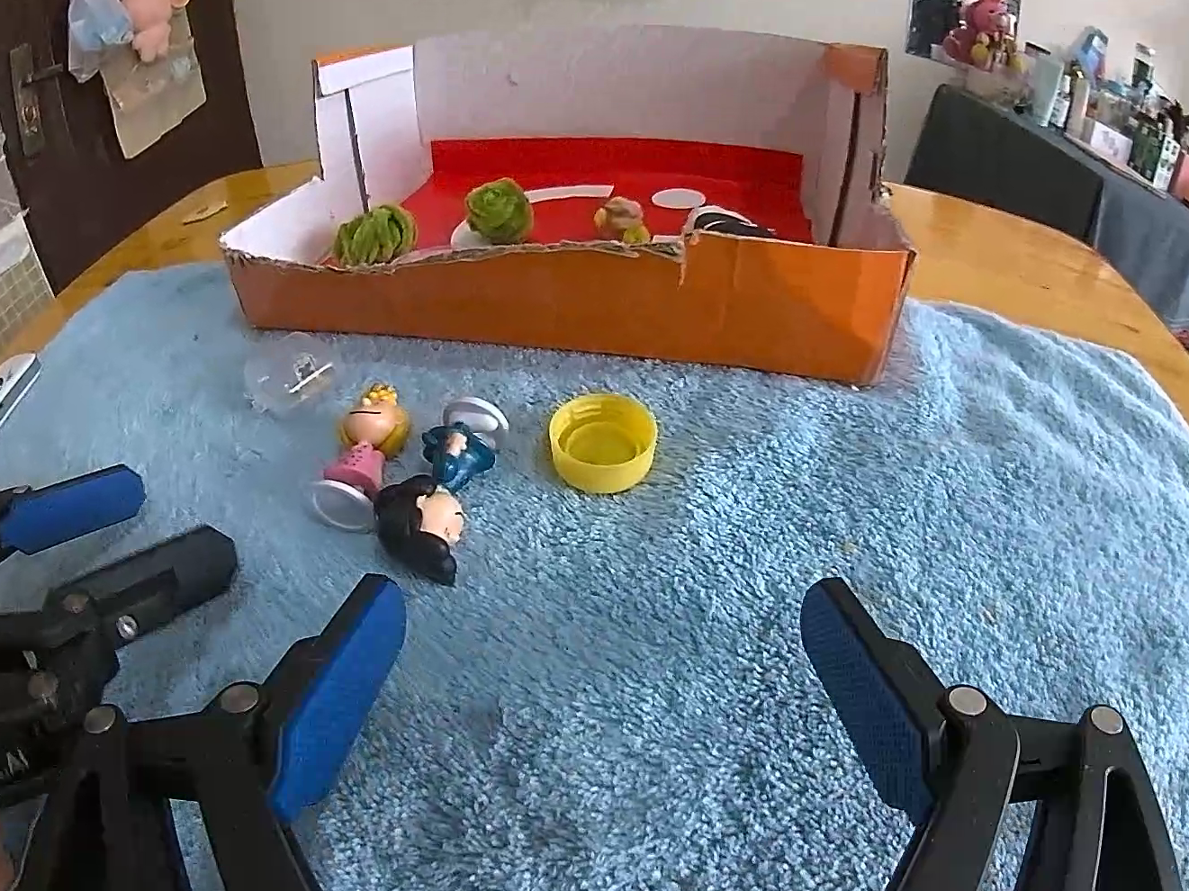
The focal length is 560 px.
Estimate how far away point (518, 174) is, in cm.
32.6
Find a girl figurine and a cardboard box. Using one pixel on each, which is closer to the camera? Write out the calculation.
Girl figurine: pixel (416, 517), depth ≈ 12.2 cm
Cardboard box: pixel (771, 128), depth ≈ 28.2 cm
Depths: 12.2 < 28.2
Answer: girl figurine
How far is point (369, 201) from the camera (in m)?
0.280
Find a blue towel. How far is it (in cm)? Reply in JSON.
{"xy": [606, 802], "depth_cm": 9.1}
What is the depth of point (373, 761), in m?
0.095
